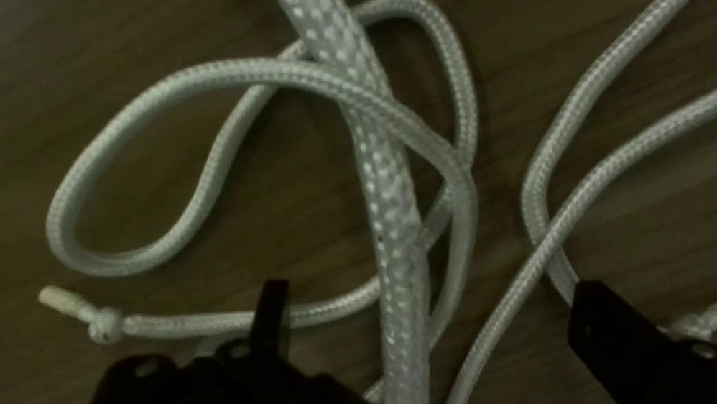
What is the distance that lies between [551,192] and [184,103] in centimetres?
11.2

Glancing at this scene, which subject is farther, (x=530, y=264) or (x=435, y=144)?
(x=530, y=264)

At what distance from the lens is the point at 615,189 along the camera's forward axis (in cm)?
16.4

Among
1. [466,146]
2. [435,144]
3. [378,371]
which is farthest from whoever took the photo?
[378,371]

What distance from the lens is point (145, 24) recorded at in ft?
0.474

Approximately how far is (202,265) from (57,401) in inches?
2.95

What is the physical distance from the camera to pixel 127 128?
0.125 m

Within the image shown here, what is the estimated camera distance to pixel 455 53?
0.146 metres

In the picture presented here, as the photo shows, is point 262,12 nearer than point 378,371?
Yes

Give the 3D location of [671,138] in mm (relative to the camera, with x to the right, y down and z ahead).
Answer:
(88, -18, 155)

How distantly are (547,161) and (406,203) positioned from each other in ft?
0.153

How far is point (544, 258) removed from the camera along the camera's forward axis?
159mm

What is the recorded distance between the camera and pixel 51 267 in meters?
0.162

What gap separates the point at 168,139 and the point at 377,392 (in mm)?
104

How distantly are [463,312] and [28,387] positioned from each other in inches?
5.91

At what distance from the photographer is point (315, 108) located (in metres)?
0.152

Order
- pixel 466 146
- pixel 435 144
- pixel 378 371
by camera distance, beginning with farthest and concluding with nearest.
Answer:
pixel 378 371
pixel 466 146
pixel 435 144

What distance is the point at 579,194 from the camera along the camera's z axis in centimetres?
15.6

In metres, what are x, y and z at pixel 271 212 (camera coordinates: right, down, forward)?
(-0.027, 0.003, 0.160)

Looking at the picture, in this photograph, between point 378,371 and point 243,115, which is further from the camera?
point 378,371

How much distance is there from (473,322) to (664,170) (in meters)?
0.073

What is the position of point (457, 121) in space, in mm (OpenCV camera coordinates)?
(28, -23, 152)

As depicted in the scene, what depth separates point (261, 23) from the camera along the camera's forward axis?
146 mm
